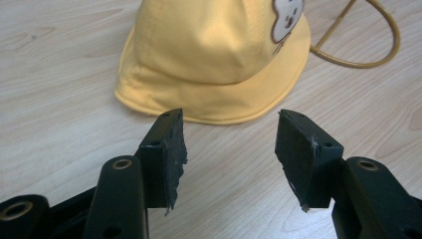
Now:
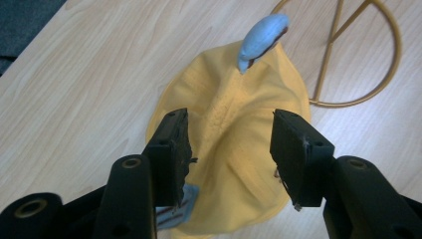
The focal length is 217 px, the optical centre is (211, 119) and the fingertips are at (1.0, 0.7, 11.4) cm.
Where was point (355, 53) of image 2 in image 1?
[359, 34]
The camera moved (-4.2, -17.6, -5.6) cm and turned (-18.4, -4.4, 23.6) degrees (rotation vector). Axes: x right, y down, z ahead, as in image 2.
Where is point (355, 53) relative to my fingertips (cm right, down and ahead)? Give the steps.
Match in image 1: (359, 34)
Lens distortion: small
Corrected for the turn = (359, 34) rotated by (18.4, 4.4, -23.6) degrees = (350, -152)
Disparity in y = -152 - 53 = -205 px
Pixels from centre = -152 - 119 = -271 px
Depth = (focal length * move down - pixels from centre * move ahead) / disparity = (217 * (-17.6) - (-271) * (-5.6)) / (-205) = (-3819.2 - 1517.6) / (-205) = -5336.8 / (-205) = 26.0 cm
Right of the camera ≈ 17.6 cm
Down from the camera ≈ -8.1 cm
From the fingertips = (right, down, depth) - fingertips = (17.6, -8.1, 26.0) - (1.0, 0.7, 11.4) = (16.6, -8.8, 14.6) cm
If I closed now, would that point be between the fingertips? no
